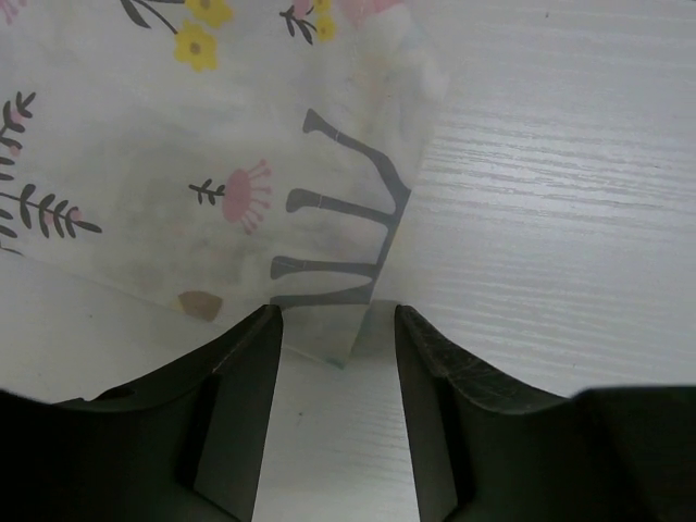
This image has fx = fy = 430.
* **sideways offset of the cloth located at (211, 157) from fingertips (cm):** left: 4.1
* **fingertips to the cloth along approach axis (cm):** 3.7
